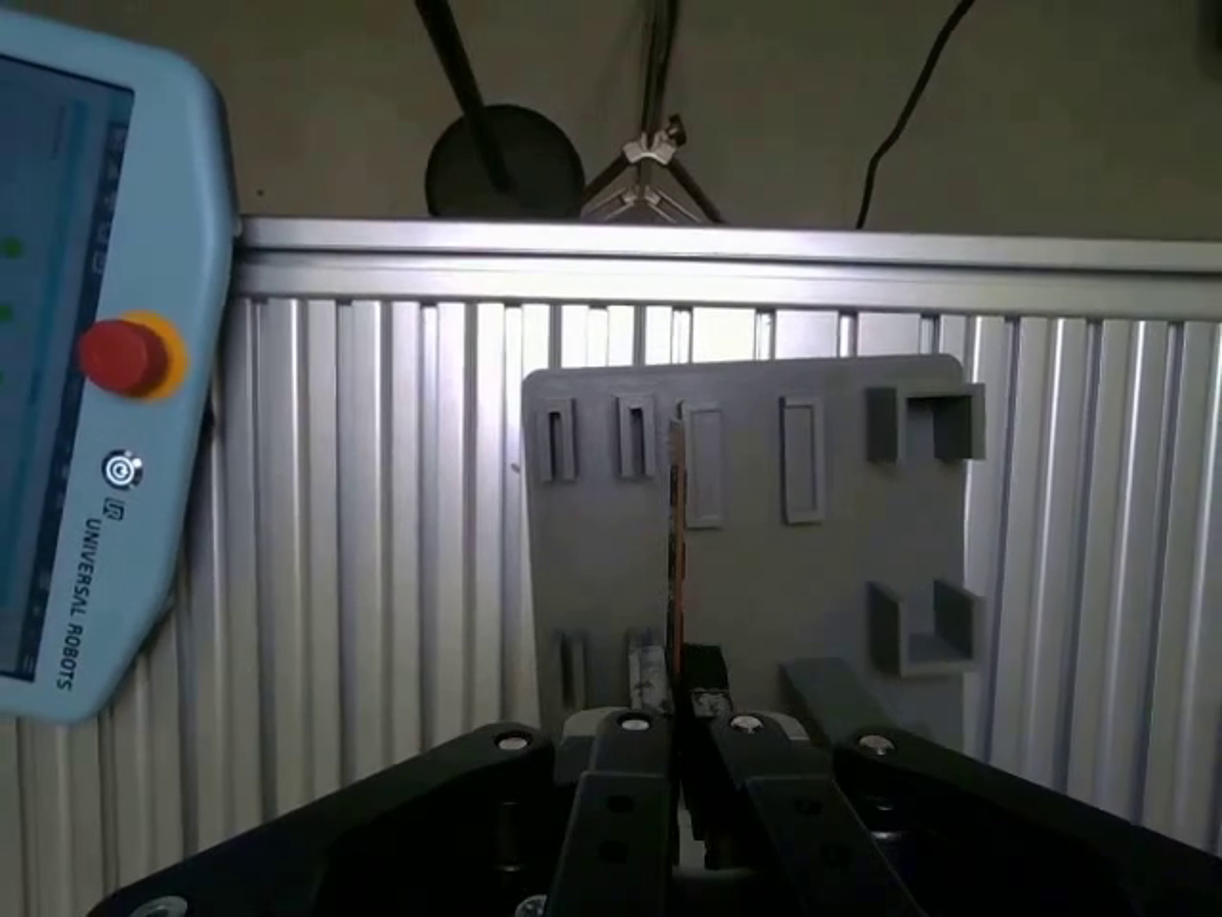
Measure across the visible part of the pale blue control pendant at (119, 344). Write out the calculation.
Physical size: about 27.1 cm
Opposite edges: (119, 39), (119, 681)
Size in the image = 681 - 39 = 642 px
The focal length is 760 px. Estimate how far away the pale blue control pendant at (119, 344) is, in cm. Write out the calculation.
Depth = focal length * physical size / size in the image = 760 * 27.1 / 642 = 32.1 cm
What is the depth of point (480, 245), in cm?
35.0
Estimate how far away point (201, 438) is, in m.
0.355
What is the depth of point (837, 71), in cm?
120.4
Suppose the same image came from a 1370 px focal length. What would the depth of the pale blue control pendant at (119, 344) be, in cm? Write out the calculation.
Depth = focal length * physical size / size in the image = 1370 * 27.1 / 642 = 57.8 cm
